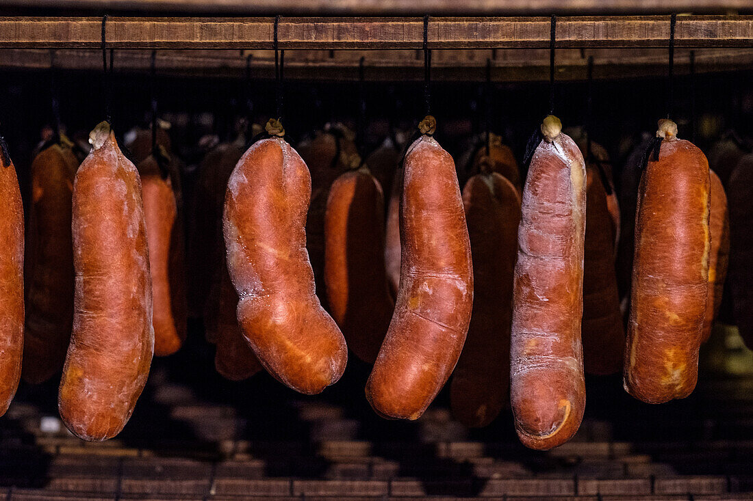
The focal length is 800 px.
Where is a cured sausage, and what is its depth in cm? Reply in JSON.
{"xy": [550, 294], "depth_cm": 52.6}
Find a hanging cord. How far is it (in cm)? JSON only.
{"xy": [670, 102], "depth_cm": 55.1}
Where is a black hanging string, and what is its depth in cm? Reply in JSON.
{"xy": [105, 72], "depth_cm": 56.9}
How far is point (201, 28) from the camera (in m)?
0.55
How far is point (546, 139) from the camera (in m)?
0.53
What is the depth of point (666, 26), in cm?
53.7
